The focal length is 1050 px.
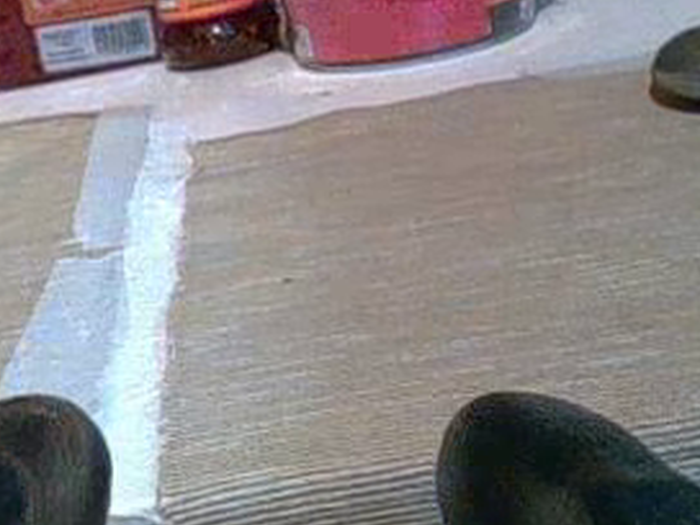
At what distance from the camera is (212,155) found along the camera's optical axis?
34.9cm

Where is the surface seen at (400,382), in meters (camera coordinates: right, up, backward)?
(0.008, -0.021, -0.186)

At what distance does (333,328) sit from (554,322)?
4.2cm

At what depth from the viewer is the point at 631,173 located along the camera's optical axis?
26.4cm

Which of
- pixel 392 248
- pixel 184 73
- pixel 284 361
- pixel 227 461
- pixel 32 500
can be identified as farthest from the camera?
pixel 184 73

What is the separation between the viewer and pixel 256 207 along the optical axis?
11.39 inches

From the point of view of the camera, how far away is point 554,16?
1.535 ft

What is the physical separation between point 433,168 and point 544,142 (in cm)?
3.1

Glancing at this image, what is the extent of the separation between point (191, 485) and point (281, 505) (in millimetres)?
15

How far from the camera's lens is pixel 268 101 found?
1.361 ft

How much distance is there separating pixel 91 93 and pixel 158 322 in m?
0.309

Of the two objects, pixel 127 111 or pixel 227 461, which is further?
pixel 127 111

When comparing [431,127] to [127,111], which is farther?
[127,111]

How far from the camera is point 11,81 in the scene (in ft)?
1.815

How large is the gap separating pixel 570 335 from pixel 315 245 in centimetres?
8.0

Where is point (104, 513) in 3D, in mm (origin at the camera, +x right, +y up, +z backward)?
(-27, -27, -110)

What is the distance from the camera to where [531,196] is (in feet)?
0.854

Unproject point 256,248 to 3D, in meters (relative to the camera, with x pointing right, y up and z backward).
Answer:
(-0.024, 0.004, -0.259)

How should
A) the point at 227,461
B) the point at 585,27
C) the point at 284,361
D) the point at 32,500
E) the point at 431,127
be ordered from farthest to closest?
the point at 585,27, the point at 431,127, the point at 284,361, the point at 227,461, the point at 32,500

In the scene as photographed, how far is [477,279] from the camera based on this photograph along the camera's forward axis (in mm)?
221

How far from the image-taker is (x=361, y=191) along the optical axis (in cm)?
28.8

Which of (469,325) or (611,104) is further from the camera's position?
(611,104)

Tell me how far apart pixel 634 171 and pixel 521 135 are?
0.165 ft
